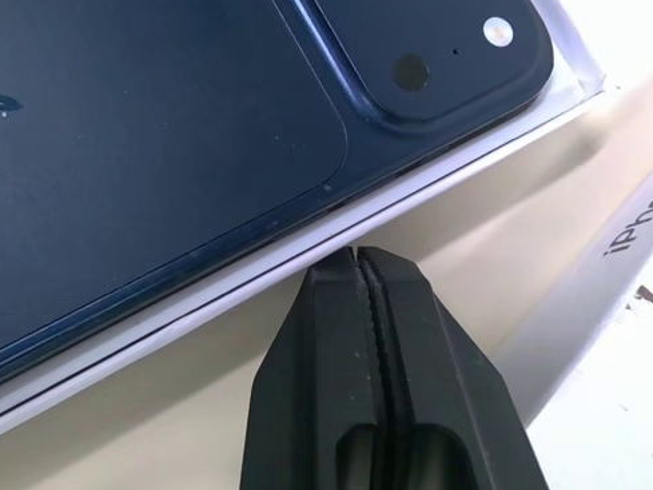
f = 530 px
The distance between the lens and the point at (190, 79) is 8.5cm.
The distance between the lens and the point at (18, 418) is 7.9cm.
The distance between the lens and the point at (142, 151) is 8.2cm.
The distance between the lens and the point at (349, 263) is 8.6cm.
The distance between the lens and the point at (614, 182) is 12.6cm.
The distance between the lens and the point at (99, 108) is 8.2cm.
